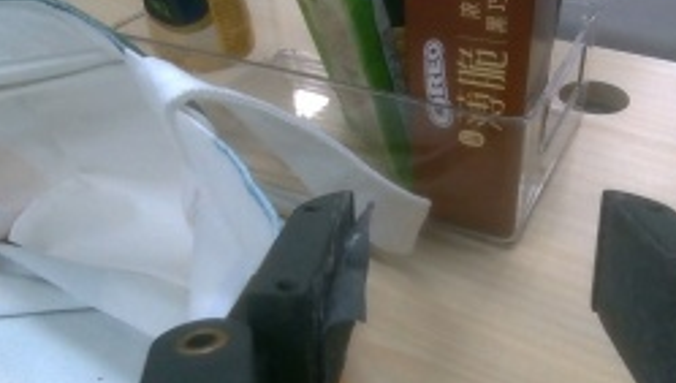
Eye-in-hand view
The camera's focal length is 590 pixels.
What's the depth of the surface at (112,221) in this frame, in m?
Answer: The depth is 0.314 m.
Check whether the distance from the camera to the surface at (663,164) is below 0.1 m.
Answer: No
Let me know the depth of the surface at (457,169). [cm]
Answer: The surface at (457,169) sits about 27.8 cm away.
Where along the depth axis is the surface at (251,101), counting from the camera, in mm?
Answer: 177 mm from the camera.
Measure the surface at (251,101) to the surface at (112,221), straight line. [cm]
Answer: 16.7 cm or so.
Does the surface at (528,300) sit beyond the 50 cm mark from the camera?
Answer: No
